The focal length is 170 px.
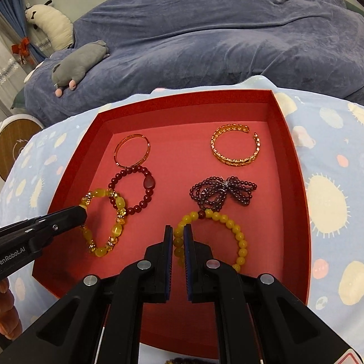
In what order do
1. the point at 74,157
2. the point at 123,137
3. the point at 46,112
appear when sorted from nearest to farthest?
1. the point at 74,157
2. the point at 123,137
3. the point at 46,112

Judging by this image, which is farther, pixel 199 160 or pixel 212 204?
pixel 199 160

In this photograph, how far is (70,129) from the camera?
0.342 meters

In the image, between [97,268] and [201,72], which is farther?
[201,72]

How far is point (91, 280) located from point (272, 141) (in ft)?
0.690

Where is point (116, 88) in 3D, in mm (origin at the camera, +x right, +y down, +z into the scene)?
(-305, -442, 692)

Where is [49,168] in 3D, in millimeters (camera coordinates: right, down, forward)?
(-277, -31, 285)

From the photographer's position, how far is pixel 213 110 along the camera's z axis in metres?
0.203

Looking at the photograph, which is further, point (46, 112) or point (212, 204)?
point (46, 112)

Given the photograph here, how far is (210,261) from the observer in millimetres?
79

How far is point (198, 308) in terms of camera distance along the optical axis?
4.62 inches

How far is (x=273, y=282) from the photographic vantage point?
60 mm

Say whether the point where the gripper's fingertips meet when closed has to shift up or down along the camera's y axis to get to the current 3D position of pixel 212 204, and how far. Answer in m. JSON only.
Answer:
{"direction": "up", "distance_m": 0.020}

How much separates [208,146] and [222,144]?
0.016 m

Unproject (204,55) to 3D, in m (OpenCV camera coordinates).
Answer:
(0.090, -0.497, 0.542)

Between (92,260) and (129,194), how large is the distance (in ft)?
0.296

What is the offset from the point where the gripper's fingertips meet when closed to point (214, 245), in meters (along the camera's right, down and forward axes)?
(0.030, 0.014, 0.016)

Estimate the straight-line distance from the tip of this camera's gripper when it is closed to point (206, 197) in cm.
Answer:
5.1

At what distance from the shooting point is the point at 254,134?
18.3 centimetres

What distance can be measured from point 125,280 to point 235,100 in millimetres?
204

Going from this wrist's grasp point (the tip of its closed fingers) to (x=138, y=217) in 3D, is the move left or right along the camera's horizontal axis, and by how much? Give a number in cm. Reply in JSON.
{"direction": "left", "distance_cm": 4.5}

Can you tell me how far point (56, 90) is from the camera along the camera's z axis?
0.738 metres

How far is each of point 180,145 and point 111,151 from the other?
0.353ft

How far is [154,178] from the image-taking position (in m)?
0.198

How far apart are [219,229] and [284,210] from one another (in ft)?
0.205

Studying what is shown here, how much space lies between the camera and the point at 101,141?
0.791 feet

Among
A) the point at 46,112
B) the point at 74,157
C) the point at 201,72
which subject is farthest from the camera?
the point at 46,112
